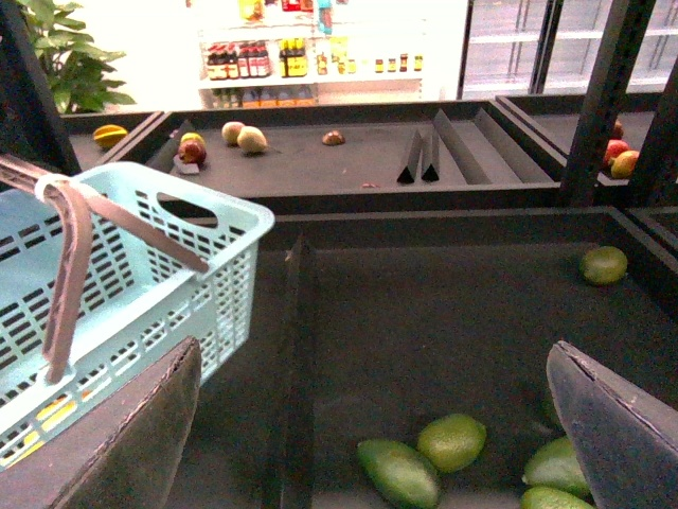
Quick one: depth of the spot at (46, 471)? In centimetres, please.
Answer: 6.1 centimetres from the camera.
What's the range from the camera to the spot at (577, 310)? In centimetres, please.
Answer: Approximately 69.0 centimetres.
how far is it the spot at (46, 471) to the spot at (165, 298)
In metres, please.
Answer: Straight line: 0.311 metres.
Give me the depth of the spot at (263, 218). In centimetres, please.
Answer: It's 46.0 centimetres away.
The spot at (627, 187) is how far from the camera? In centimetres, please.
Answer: It's about 84.6 centimetres away.
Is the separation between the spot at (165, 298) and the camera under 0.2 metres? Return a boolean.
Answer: false
